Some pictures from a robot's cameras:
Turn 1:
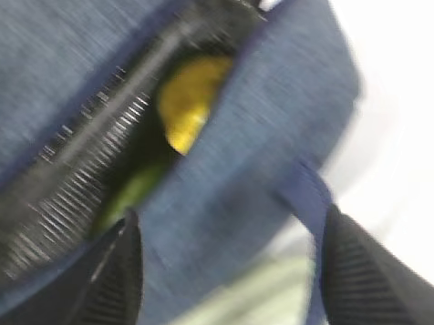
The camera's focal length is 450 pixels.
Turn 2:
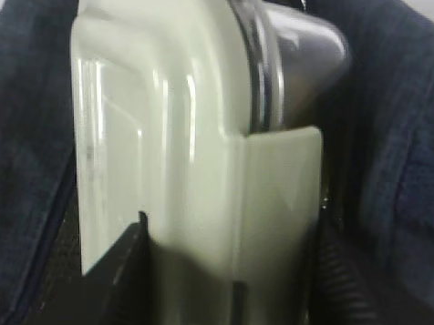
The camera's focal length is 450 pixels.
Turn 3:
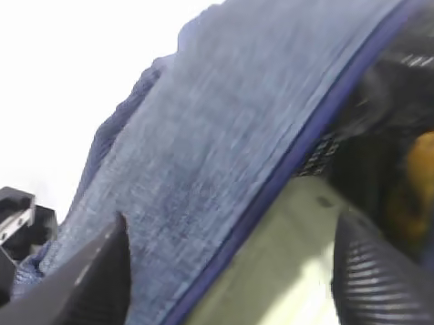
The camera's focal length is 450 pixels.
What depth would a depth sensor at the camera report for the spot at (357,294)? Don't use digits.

one hundred millimetres

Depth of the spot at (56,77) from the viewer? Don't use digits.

six hundred sixty-four millimetres

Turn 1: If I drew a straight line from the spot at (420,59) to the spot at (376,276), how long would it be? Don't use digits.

two hundred sixty-eight millimetres

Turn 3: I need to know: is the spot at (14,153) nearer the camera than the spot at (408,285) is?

no

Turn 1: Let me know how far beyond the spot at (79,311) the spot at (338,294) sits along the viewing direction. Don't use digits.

twenty-seven millimetres

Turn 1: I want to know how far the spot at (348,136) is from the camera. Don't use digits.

three hundred sixteen millimetres

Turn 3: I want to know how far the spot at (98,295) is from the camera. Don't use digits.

ninety-seven millimetres

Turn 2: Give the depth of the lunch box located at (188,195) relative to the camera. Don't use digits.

ninety-six millimetres

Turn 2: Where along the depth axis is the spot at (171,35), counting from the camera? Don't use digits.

ninety-seven millimetres

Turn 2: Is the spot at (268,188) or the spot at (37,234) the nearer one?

the spot at (268,188)

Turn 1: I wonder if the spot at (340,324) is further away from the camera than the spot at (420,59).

no

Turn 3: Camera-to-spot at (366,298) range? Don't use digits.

ninety-five millimetres

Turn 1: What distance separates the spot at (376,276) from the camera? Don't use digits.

eighty-five millimetres

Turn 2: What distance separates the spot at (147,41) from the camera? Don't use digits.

one hundred millimetres

